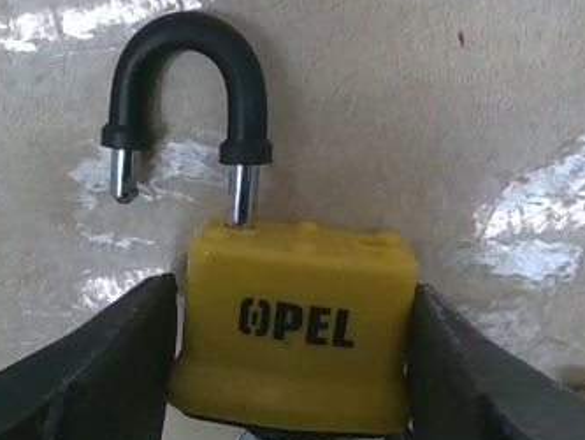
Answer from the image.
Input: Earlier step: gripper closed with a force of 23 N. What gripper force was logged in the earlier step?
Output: The logged gripper force was 23 N.
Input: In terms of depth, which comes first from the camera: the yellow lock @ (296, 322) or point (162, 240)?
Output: yellow lock @ (296, 322)
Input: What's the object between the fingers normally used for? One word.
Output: Securing
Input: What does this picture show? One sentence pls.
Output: It shows an open yellow padlock with a black-covered shackle, between dark gripper fingers over a tan, glossy surface.
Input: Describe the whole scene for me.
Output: A yellow padlock with OPEL printed on it sits between two dark gripper fingers, with its black-coated shackle swung open above the body. The background is a tan surface with shiny, whitish reflections in several places.
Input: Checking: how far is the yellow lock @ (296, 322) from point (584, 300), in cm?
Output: 6.7
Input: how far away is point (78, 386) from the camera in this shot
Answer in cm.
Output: 9.2
